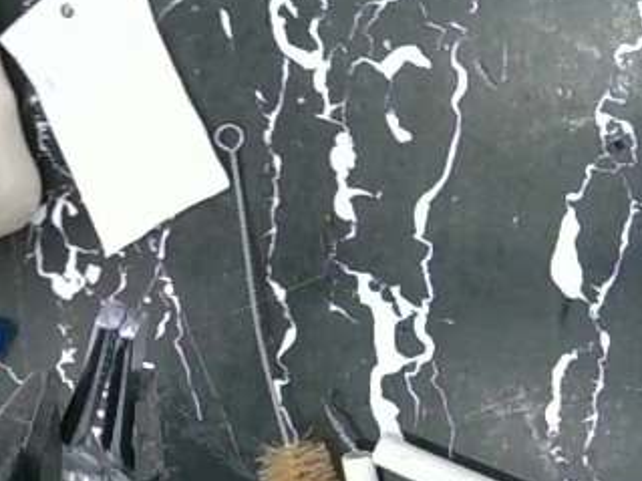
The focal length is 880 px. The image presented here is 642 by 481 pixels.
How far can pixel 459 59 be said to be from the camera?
279mm

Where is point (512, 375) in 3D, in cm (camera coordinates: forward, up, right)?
(28.5, -4.2, 5.7)

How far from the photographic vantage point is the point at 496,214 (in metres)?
0.281

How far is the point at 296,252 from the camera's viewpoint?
0.996 feet

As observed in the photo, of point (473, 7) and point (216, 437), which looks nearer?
point (473, 7)

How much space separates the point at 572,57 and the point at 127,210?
154 millimetres

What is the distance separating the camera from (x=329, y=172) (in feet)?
0.974

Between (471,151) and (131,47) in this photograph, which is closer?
(471,151)

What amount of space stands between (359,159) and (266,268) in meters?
0.050

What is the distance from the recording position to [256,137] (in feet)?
0.995

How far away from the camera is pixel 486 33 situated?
27.6cm

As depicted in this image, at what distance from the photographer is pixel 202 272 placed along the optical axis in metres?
0.317

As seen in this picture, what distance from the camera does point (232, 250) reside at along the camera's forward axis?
1.022ft

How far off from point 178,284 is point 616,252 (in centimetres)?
14.5

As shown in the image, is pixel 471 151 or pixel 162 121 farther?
pixel 162 121

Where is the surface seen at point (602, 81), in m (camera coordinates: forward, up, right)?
(0.268, 0.044, 0.077)

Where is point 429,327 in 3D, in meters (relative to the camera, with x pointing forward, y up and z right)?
(0.292, -0.028, 0.033)

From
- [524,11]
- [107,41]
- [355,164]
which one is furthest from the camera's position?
[107,41]

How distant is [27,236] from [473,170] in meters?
0.175

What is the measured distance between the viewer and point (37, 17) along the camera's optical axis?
31.9cm

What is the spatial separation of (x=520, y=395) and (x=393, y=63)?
0.111 meters

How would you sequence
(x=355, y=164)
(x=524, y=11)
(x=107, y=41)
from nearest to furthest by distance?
1. (x=524, y=11)
2. (x=355, y=164)
3. (x=107, y=41)

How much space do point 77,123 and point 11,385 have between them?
0.118 metres
